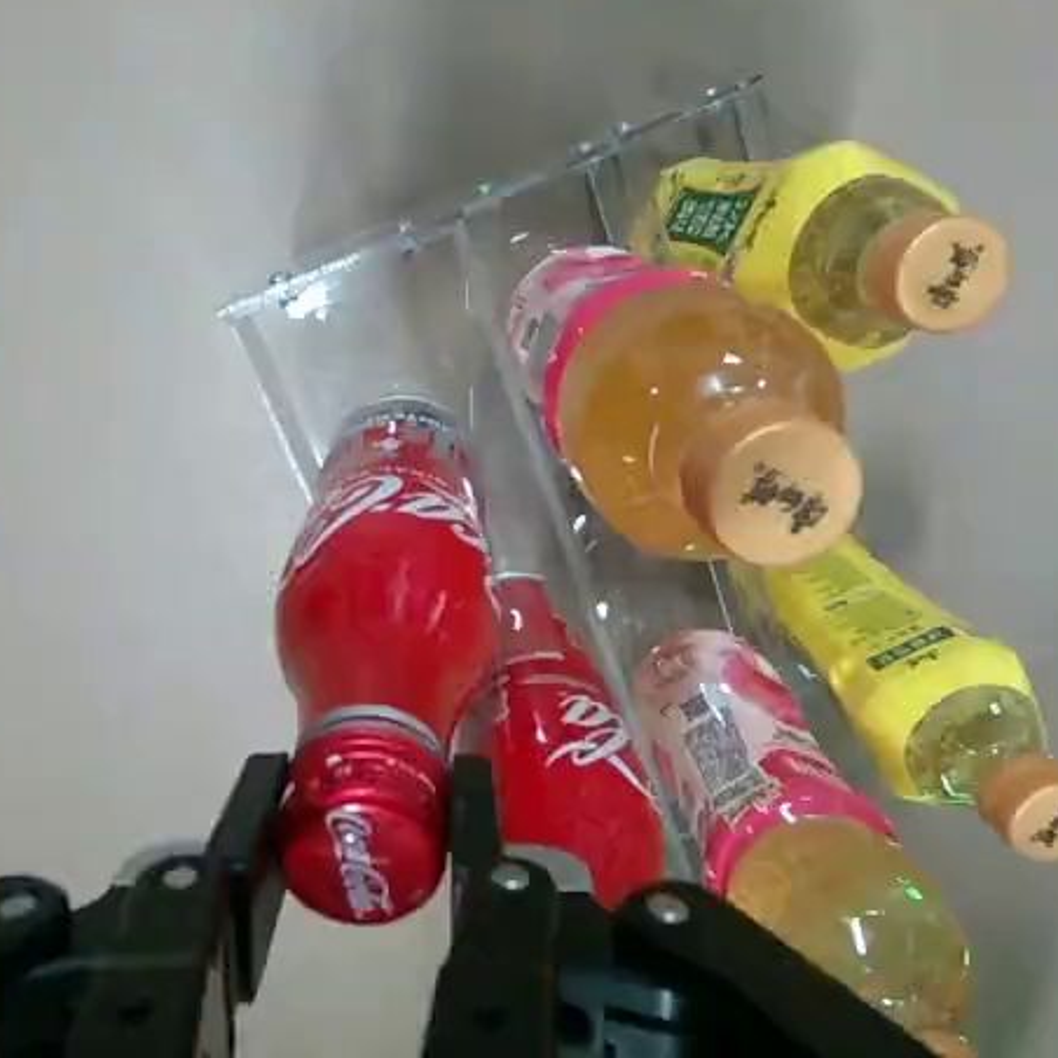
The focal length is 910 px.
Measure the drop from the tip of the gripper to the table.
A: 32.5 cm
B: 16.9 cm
A
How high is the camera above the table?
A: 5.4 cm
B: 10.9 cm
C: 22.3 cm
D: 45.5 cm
D
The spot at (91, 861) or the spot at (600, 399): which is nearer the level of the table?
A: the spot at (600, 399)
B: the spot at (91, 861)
B
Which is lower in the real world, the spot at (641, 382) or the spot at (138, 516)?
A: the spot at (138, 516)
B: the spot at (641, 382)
A
